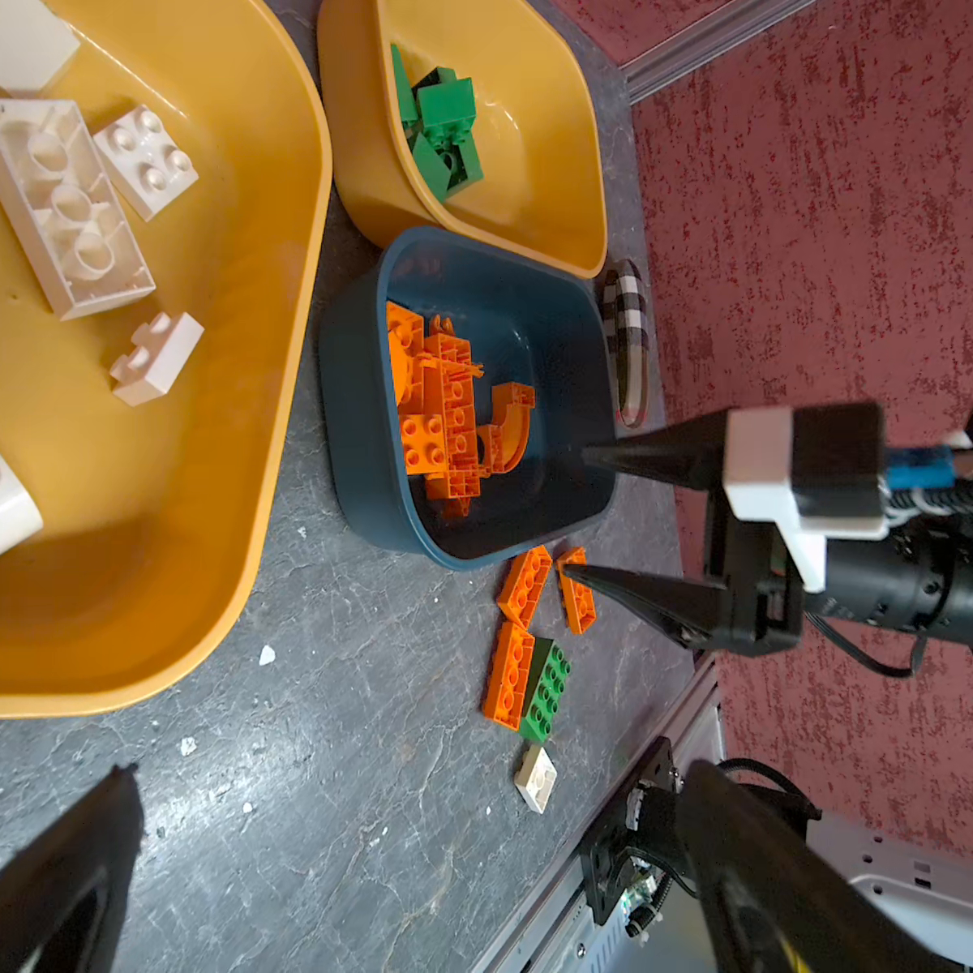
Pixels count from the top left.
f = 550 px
1. How far ahead of the fingertips is the orange brick at [516, 643], measured along the gripper's pointing direction?
9.8 inches
2. Work out how far left or right the orange brick at [516, 643] is from the claw.
3.1 inches to the right
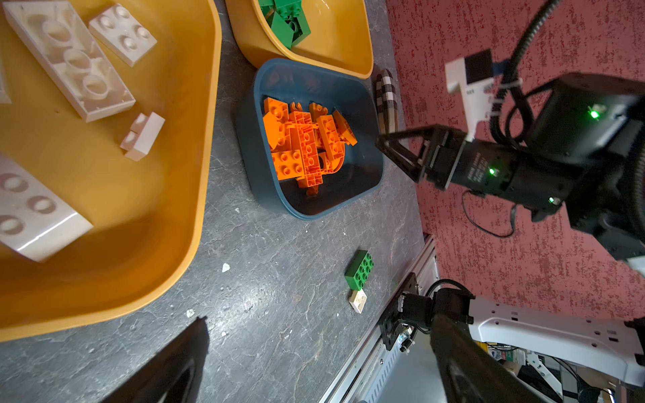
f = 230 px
3. How far ahead of the fingertips is the green lego at [357, 273], measured along the gripper's pointing direction?
9.2 inches
4. Work out how far left or right the green lego at [357, 273] is from the claw.
2.6 inches to the right
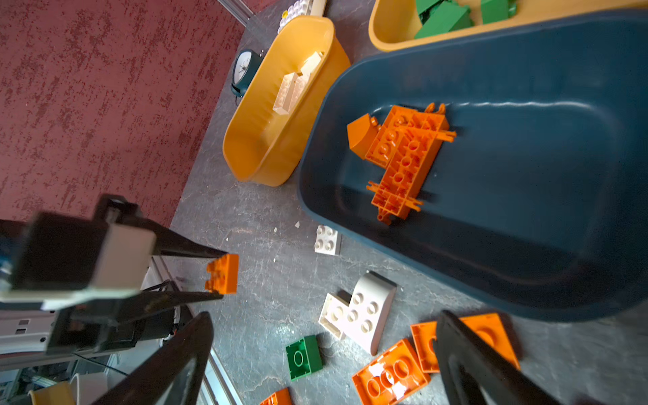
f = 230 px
5. How far ahead of the fingertips is the white block at [331, 319], measured along the gripper's pointing direction?
4.0 inches
6. Work out how far left or right the green brick at [302, 352] is from the claw.
0.8 inches to the left
